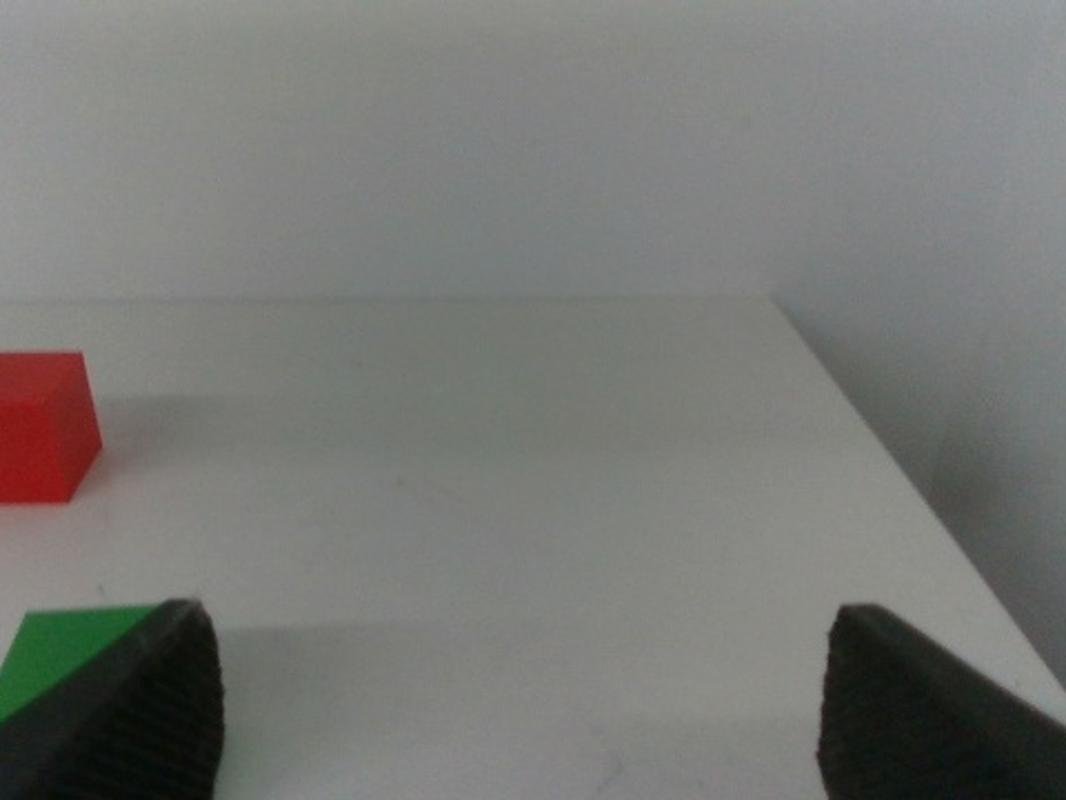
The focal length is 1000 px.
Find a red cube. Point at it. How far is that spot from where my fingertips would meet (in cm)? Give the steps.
Where the fingertips would meet: pixel (531, 666), depth ≈ 11.9 cm
Red cube: pixel (9, 410), depth ≈ 42.7 cm
Ahead = object depth − fingertip depth = 42.7 − 11.9 = 30.8 cm
Right of the fingertips ≈ -20.4 cm
Down from the fingertips ≈ -2.7 cm
Distance = √(ahead² + right² + down²) = √(30.8² + (-20.4)² + (-2.7)²) = 37.0 cm
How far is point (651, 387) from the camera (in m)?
0.55
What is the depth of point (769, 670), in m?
0.37
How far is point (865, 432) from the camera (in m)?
0.52
